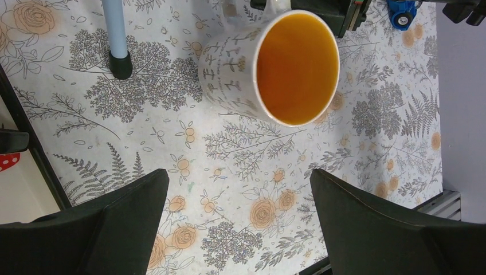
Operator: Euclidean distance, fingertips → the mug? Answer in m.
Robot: ~0.136 metres
